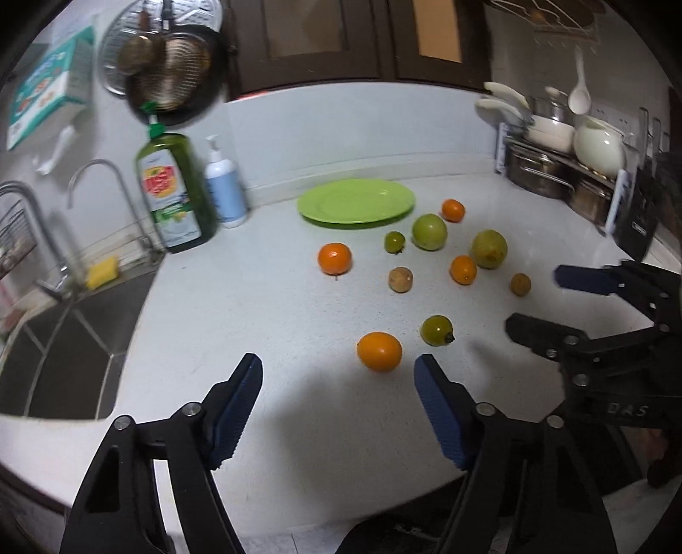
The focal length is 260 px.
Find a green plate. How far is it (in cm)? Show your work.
Location: (349, 200)
Edge pixels: (297, 206), (414, 196)
Apparent size = sqrt((414 - 297)**2 + (206 - 196)**2) = 117 px
True size ~ 22.1 cm
Depth = focal length * true size / apparent size = 260 * 22.1 / 117 = 49.1 cm
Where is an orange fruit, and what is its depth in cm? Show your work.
Location: (380, 350)
Edge pixels: (364, 336), (396, 367)
Apparent size = sqrt((396 - 364)**2 + (367 - 336)**2) = 45 px
True size ~ 3.7 cm
Depth = focal length * true size / apparent size = 260 * 3.7 / 45 = 21.4 cm
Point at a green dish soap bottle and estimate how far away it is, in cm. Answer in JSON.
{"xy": [181, 208], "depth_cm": 38.7}
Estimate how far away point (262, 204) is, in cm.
54.7
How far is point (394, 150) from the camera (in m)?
0.562
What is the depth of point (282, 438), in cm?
17.8
